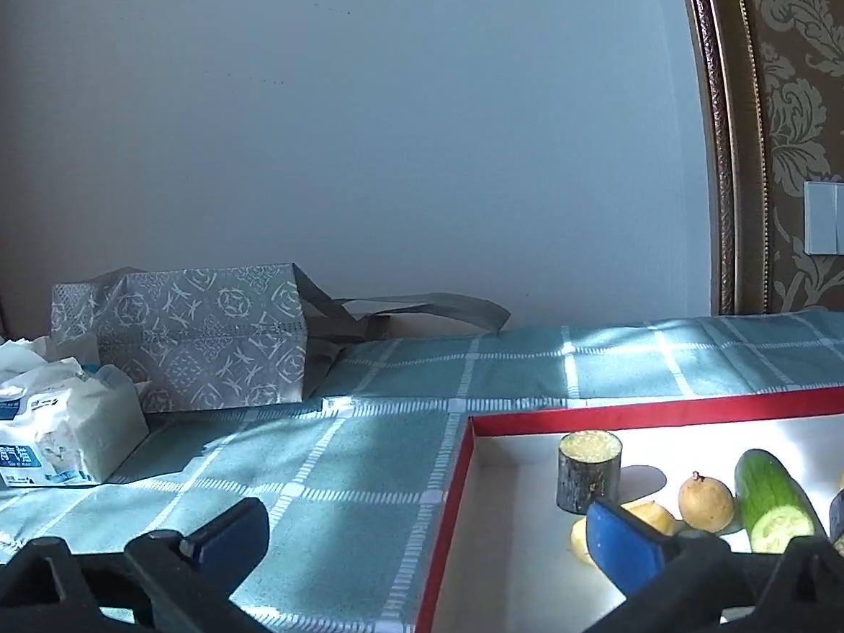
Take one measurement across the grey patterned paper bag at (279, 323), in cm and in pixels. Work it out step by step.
Actual size ≈ 11.2 cm
Endpoints: (278, 264), (282, 402)
Size in the image = √((282 - 278)² + (402 - 264)²) = 138 px
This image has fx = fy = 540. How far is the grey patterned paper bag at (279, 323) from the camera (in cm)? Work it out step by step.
Distance from the camera = focal length × actual size / size in the image = 540 × 11.2 / 138 = 43.8 cm
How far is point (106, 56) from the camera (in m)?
0.643
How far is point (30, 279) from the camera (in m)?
0.823
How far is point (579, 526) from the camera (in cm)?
23.8
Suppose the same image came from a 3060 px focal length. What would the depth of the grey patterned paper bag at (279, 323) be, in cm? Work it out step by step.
Distance from the camera = focal length × actual size / size in the image = 3060 × 11.2 / 138 = 248.3 cm
